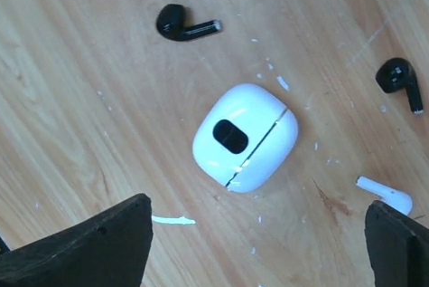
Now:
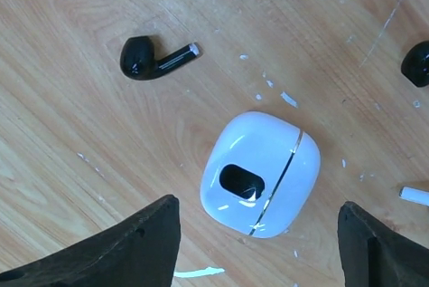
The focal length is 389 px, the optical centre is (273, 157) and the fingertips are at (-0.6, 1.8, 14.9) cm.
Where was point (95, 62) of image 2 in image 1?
[134, 18]
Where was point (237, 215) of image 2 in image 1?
[219, 164]
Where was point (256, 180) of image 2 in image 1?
[241, 137]
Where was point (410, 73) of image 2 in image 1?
[381, 81]
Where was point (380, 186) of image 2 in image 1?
[342, 173]
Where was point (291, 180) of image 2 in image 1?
[268, 146]
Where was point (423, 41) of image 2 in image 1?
[396, 57]
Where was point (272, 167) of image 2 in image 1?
[256, 129]
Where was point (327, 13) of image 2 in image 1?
[327, 20]
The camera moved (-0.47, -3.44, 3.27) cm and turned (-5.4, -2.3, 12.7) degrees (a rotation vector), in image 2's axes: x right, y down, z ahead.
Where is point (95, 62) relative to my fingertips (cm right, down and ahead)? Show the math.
In image 1: (134, 18)
Lens distortion: small
Without the rotation = (134, 18) rotated by (5.4, 2.3, -12.7) degrees = (115, 11)
Parallax in y = 11 - 62 = -51 px
Pixels from centre = 11 - 157 = -146 px
Depth = (focal length * move down - pixels from centre * move ahead) / parallax = (389 * (-3.44) - (-146) * 3.27) / (-51) = (-1338.16 - (-477.42)) / (-51) = -860.74 / (-51) = 16.9 cm
Right of the camera = (x - centre x) * depth / focal length = (95 - 273) * 16.9 / 389 = -7.7 cm
Down from the camera = (y - centre y) * depth / focal length = (62 - 157) * 16.9 / 389 = -4.1 cm
From the fingertips = (right, down, depth) - fingertips = (-7.7, -4.1, 16.9) - (-0.6, 1.8, 14.9) = (-7.1, -5.9, 2.0) cm
Is that point where the fingertips would close? no
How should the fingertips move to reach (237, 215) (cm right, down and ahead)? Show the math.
In image 1: (219, 164)
Lens distortion: small
Without the rotation = (219, 164) rotated by (5.4, 2.3, -12.7) degrees = (233, 138)
Parallax in y = 138 - 215 = -77 px
Pixels from centre = 138 - 157 = -19 px
Depth = (focal length * move down - pixels from centre * move ahead) / parallax = (389 * (-3.44) - (-19) * 3.27) / (-77) = (-1338.16 - (-62.13)) / (-77) = -1276.03 / (-77) = 16.6 cm
Right of the camera = (x - centre x) * depth / focal length = (237 - 273) * 16.6 / 389 = -1.5 cm
Down from the camera = (y - centre y) * depth / focal length = (215 - 157) * 16.6 / 389 = 2.5 cm
From the fingertips = (right, down, depth) - fingertips = (-1.5, 2.5, 16.6) - (-0.6, 1.8, 14.9) = (-0.9, 0.7, 1.7) cm
Is that point where the fingertips would close? maybe
